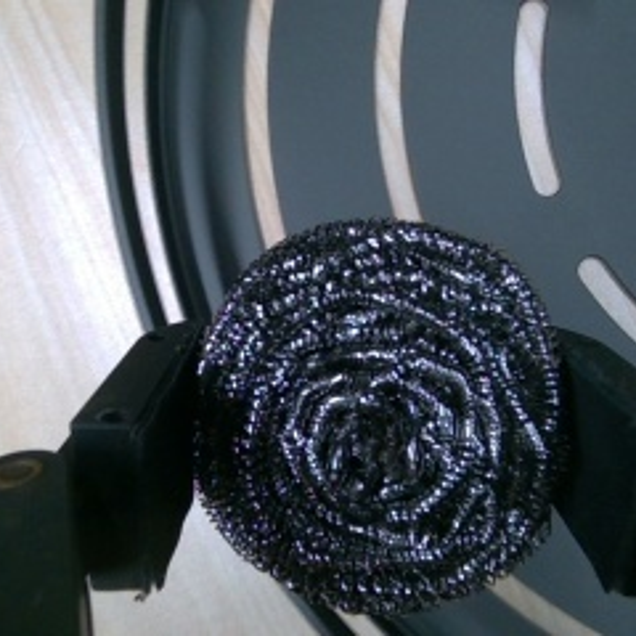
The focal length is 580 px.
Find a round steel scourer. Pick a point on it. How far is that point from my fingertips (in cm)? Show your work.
Where the fingertips would meet: pixel (352, 351), depth ~ 11.2 cm
Round steel scourer: pixel (380, 454), depth ~ 6.9 cm
Forward = object depth - fingertip depth = 6.9 - 11.2 = -4.3 cm
Right of the fingertips ~ 0.0 cm
Down from the fingertips ~ 1.0 cm
Straight-line distance = sqrt(forward**2 + right**2 + down**2) = sqrt((-4.3)**2 + 0.0**2 + 1.0**2) = 4.4 cm
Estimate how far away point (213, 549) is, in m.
0.179
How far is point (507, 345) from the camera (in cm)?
6.9
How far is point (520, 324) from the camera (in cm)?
7.0
